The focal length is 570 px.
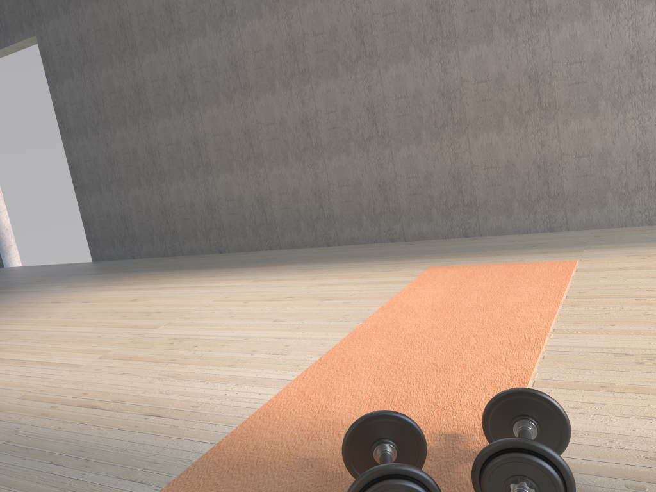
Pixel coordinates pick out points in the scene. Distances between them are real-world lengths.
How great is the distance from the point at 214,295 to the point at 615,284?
200 centimetres

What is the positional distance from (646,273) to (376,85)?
198cm

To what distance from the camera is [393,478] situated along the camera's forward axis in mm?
964

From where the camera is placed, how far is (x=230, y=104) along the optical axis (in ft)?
13.6

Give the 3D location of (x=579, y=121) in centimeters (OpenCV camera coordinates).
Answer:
(137, -68, 309)

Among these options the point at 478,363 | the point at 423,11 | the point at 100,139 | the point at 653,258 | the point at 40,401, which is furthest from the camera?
the point at 100,139

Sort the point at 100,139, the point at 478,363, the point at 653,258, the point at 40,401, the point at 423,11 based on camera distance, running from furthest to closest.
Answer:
the point at 100,139
the point at 423,11
the point at 653,258
the point at 40,401
the point at 478,363

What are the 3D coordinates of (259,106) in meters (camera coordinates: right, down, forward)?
(-0.49, -1.00, 4.05)

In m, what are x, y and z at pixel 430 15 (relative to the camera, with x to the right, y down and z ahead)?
(0.60, -1.35, 3.33)

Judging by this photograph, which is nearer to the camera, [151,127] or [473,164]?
[473,164]

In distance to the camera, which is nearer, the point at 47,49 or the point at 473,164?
the point at 473,164

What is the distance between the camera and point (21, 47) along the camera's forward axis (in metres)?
5.30

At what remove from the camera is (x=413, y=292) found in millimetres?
2570

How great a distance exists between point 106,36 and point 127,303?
2453 mm

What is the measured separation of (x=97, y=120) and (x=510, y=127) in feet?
11.3

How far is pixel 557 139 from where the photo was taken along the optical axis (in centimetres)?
316

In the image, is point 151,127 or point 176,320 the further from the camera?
point 151,127

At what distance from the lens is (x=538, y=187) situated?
10.7ft

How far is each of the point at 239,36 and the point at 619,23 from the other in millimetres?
2398

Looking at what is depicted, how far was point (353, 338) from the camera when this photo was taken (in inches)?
83.3

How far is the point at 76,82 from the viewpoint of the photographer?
16.0 ft

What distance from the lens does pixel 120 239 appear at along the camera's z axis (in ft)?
16.7

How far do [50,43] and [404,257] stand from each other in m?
3.73
